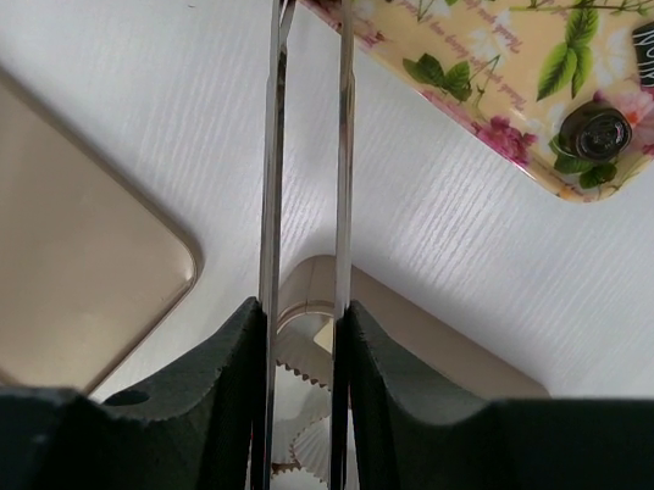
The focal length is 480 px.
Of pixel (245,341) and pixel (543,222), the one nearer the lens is pixel (245,341).
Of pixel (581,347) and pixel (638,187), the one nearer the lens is pixel (638,187).
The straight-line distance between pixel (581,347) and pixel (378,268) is 13 cm.
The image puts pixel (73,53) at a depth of 23 cm.
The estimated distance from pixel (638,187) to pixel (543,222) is 5 cm.
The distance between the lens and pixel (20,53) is 23 cm.
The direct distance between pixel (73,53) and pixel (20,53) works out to 3 cm.
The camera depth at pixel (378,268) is 27 cm.
